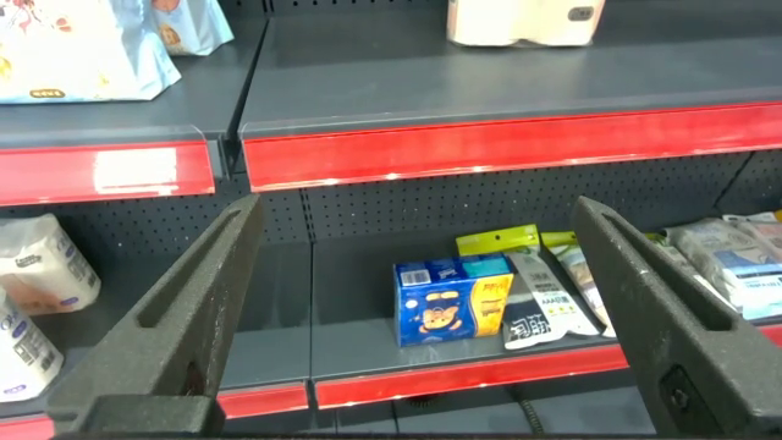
the blue box physical width (cm): 16
the similar white pack at column 50, row 281 depth estimate (cm): 62
camera depth of the blue box (cm): 55
